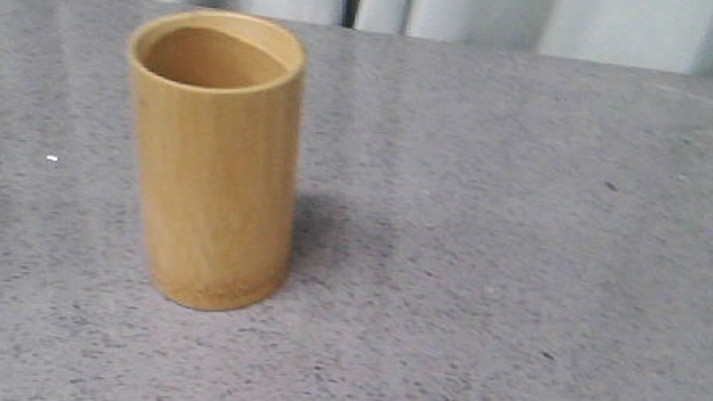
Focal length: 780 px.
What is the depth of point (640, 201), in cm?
50.6
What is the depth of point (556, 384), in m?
0.383
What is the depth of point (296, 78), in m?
0.343
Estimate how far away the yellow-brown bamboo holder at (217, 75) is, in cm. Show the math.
Actual size ≈ 14.7 cm
Edge pixels: (217, 11), (217, 309)
Size in the image = 309 − 11 = 298 px
Depth = focal length × actual size ÷ size in the image = 780 × 14.7 ÷ 298 = 38.5 cm
